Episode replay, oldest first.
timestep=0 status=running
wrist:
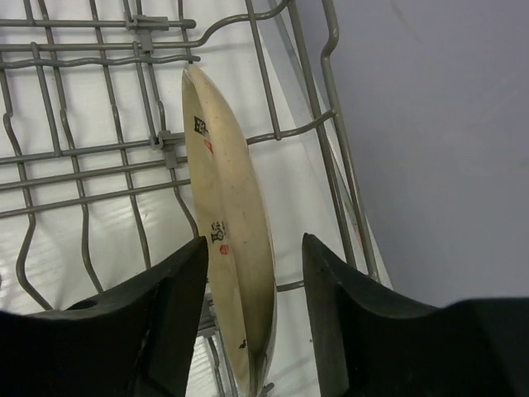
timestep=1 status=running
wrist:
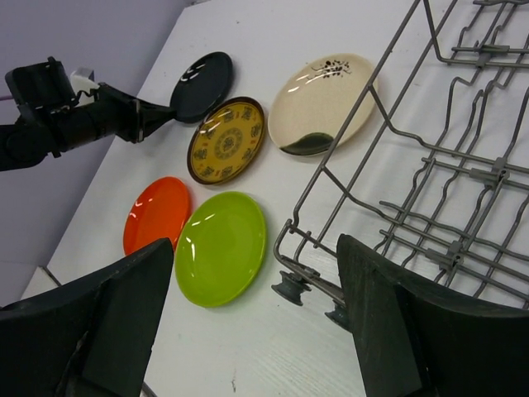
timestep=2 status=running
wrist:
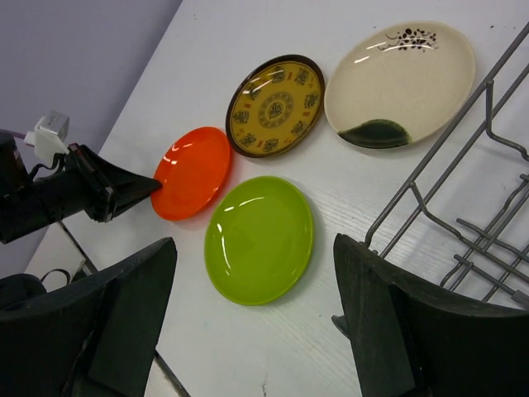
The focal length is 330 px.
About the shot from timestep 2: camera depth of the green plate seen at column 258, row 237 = 385 mm
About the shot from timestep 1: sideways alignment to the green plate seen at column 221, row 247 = left: 51 mm
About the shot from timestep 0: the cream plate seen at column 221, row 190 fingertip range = 44 mm
